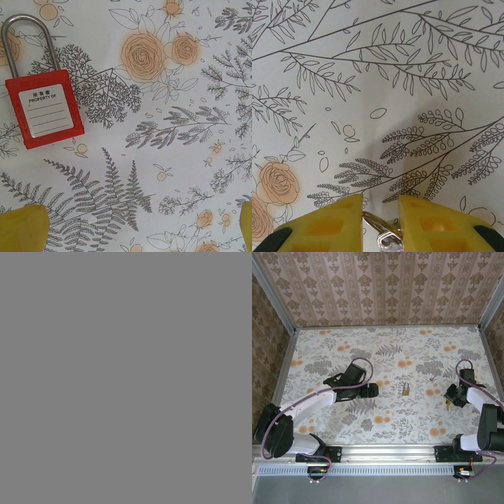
Q1. In the left-right direction, how far is the red padlock at (44, 114) from the fingers?
a: 62 millimeters to the right
b: 62 millimeters to the left
A1. b: 62 millimeters to the left

Q2. Report the red padlock at (44, 114)'s offset above or below the gripper's aim line in the tool frame.
a: 22 millimeters up
b: 22 millimeters down
A2. a: 22 millimeters up

Q3. How far off is the red padlock at (44, 114) from whoever took this picture?
a: 39 millimeters
b: 264 millimeters
c: 140 millimeters
d: 74 millimeters
A3. c: 140 millimeters

